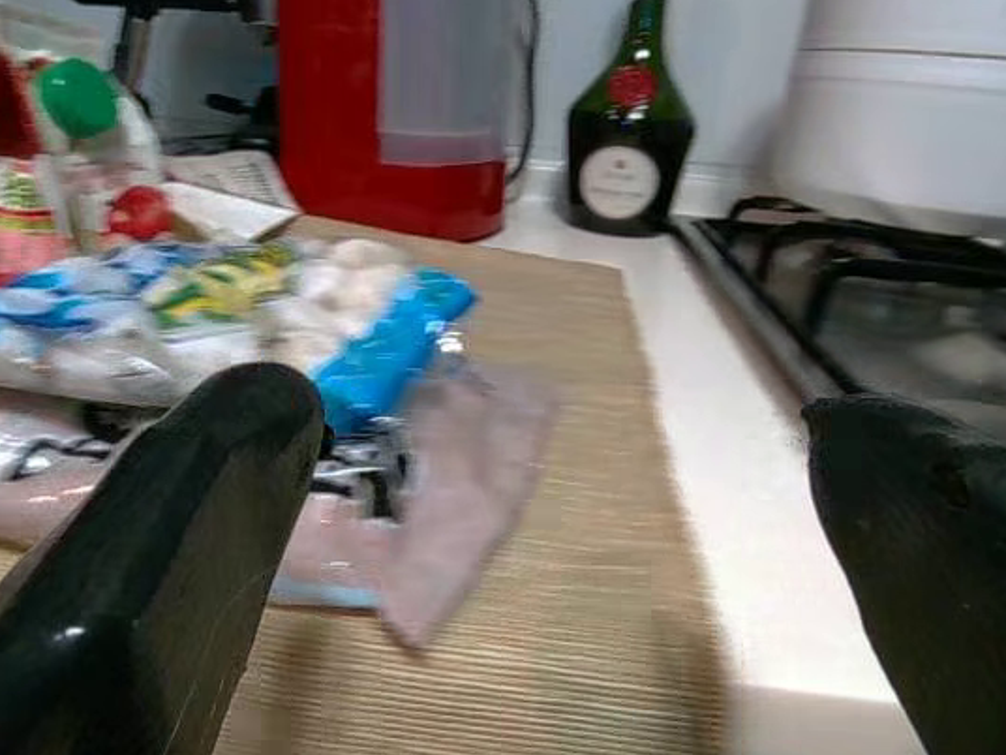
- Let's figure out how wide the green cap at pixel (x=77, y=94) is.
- 1.0 in
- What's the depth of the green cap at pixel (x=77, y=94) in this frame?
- 11.1 in
